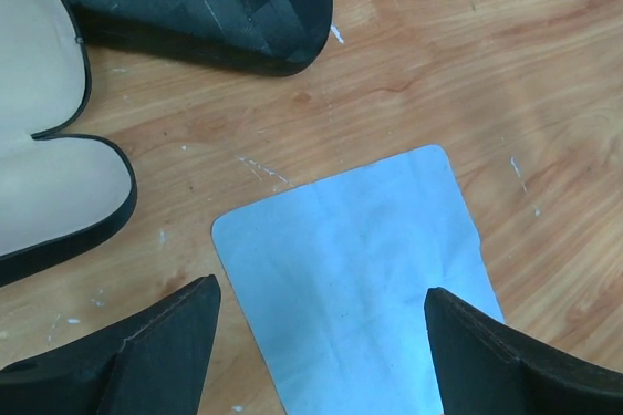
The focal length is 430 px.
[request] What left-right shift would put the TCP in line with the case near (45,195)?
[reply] From here, 102 mm left.
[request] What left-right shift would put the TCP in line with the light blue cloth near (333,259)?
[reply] From here, 5 mm right.
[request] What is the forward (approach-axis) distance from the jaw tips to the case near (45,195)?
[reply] Roughly 30 mm ahead of the tips.
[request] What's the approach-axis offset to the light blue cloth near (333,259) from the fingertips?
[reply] Close to 47 mm.
